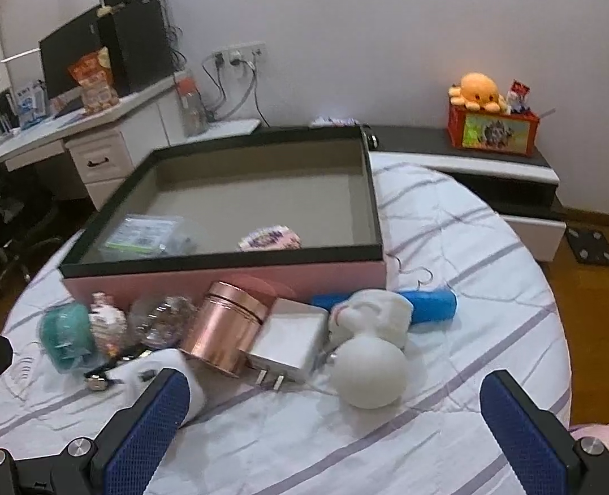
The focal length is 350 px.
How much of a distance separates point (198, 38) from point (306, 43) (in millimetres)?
485

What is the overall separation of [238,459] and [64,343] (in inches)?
6.51

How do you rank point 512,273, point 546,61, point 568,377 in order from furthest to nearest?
point 546,61, point 512,273, point 568,377

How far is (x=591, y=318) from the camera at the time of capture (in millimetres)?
951

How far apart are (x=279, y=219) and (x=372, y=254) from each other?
151mm

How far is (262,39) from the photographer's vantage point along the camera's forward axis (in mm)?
1254

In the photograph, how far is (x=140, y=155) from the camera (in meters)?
1.163

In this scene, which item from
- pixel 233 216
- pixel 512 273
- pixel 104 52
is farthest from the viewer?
pixel 104 52

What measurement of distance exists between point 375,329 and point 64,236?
88.19 inches

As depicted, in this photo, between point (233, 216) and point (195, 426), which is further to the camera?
point (233, 216)

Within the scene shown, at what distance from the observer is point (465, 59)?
3.695 ft

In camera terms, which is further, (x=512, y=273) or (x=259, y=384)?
(x=512, y=273)

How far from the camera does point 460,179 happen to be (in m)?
1.073

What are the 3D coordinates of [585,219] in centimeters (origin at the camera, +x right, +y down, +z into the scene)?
(141.8, -17.9, 134.9)

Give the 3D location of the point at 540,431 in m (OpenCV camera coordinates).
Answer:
(0.058, 0.045, 0.063)

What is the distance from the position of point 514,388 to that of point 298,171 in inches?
15.12

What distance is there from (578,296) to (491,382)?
4.531 ft

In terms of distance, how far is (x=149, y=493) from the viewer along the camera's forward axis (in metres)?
0.159

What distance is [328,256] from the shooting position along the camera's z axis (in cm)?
23.1

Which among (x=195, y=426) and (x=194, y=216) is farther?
(x=194, y=216)

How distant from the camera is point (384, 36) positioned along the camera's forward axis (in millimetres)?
1152

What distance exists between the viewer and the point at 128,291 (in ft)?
0.874

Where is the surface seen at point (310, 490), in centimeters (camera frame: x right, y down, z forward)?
(0.1, 13.1, 15.6)
